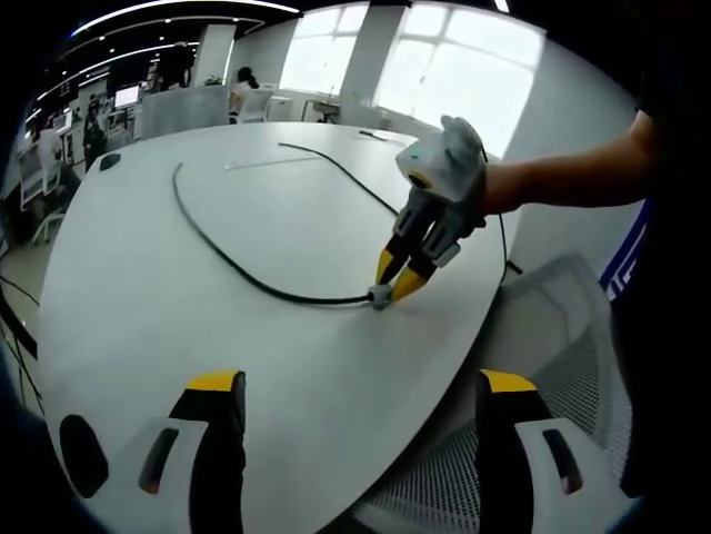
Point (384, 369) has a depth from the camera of 21.5 centimetres.
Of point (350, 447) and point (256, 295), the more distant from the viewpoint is point (256, 295).
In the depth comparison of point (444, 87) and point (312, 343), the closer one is point (312, 343).
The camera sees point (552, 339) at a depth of 21.7 centimetres.
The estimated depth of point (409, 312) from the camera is 28.2 centimetres.
